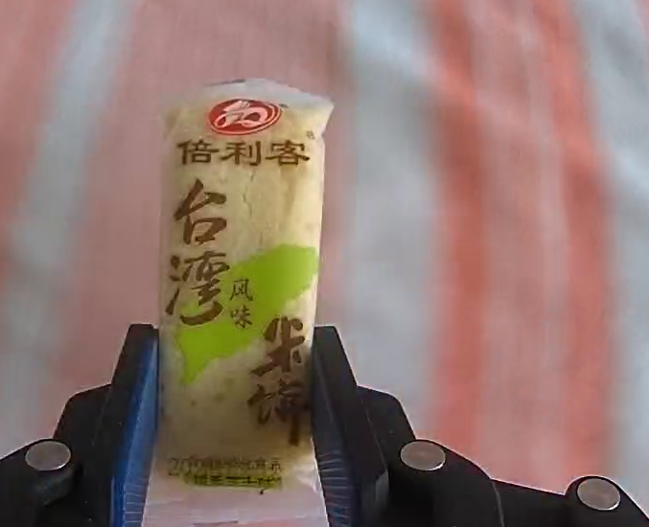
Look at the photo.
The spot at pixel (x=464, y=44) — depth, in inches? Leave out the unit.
6.3
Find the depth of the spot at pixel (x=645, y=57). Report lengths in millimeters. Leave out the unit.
152
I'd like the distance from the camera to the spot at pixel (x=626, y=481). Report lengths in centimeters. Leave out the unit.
12.5
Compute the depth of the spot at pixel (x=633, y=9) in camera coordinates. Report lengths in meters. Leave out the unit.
0.156
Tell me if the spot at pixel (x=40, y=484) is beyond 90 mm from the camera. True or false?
False.
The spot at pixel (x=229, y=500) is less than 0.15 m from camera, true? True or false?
True.
